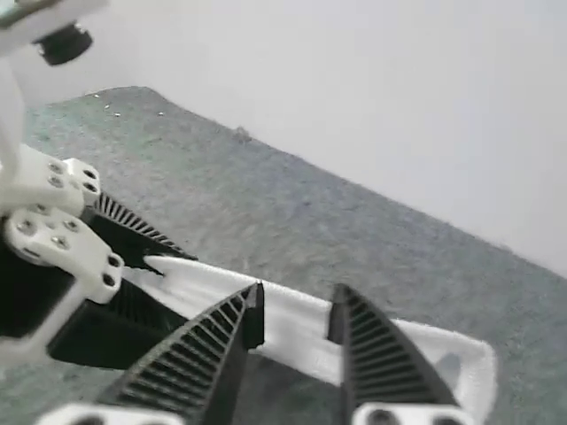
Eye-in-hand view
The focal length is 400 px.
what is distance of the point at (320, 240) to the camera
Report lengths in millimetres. 421
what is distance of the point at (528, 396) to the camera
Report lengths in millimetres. 310
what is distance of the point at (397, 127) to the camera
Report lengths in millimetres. 476
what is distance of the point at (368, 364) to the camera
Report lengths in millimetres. 92
